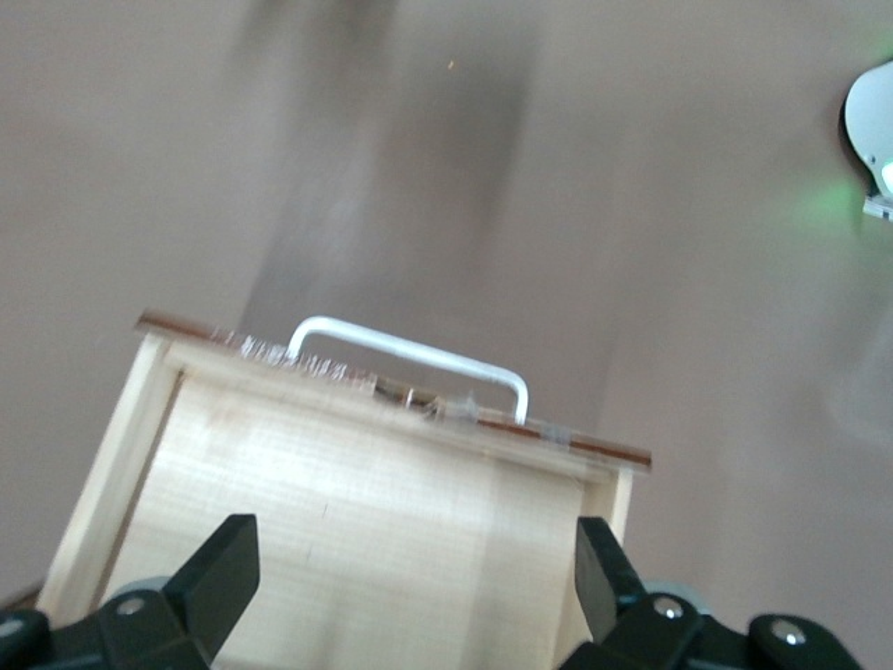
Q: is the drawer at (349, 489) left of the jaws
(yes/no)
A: Yes
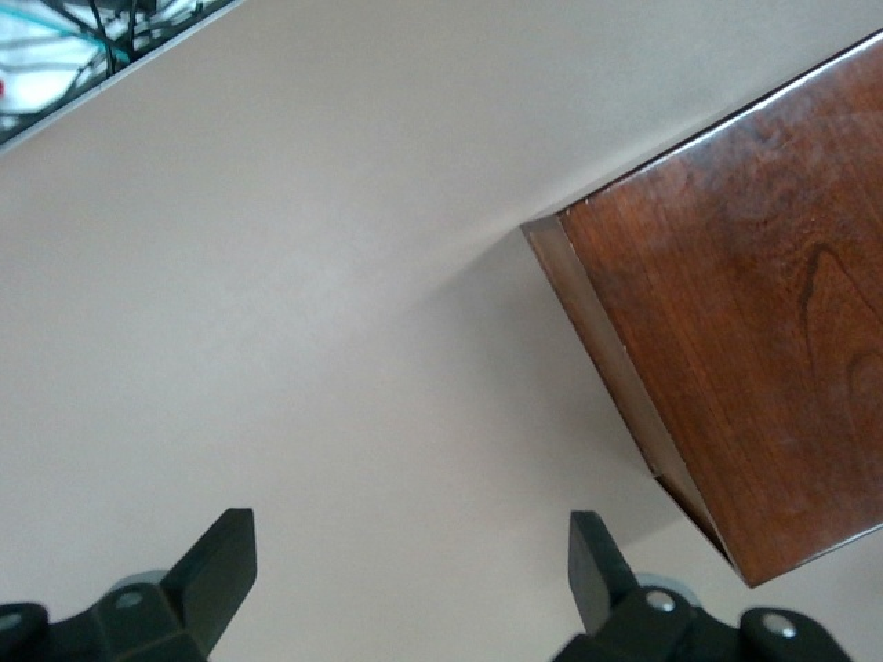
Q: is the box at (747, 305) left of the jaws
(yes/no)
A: No
